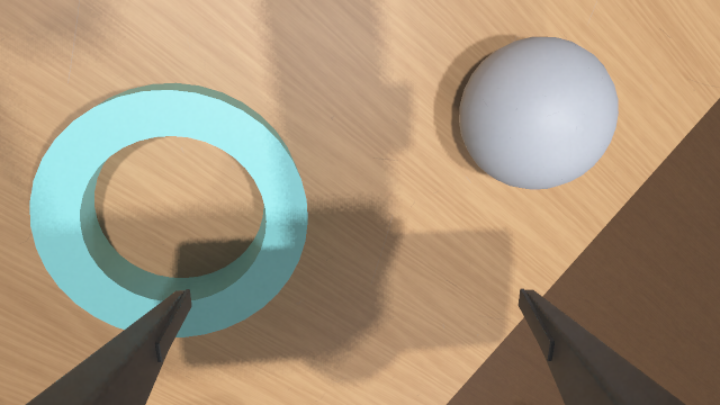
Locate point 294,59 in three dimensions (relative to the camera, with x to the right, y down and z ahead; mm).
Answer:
(-30, -65, 242)

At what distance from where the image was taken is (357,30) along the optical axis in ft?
0.799

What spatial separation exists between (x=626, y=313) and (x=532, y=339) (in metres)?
0.273

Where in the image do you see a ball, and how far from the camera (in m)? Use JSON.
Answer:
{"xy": [538, 113], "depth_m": 0.207}

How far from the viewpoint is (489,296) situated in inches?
12.06

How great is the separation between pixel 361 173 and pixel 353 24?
0.232ft

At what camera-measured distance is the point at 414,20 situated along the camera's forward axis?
0.812 ft

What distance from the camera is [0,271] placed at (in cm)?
24.5

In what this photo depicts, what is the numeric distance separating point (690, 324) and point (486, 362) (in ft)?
2.007

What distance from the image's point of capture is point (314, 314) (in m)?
0.286

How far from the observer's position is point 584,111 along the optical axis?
8.15 inches

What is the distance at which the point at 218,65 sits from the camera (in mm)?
236

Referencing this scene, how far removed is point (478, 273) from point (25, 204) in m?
0.227

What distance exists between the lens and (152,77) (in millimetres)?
232

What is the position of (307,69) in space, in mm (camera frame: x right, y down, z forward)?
(-24, -61, 244)

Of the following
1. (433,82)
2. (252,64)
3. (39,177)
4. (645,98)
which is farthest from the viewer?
(645,98)

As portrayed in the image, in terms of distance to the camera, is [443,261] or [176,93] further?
[443,261]

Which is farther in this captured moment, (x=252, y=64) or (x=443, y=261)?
(x=443, y=261)
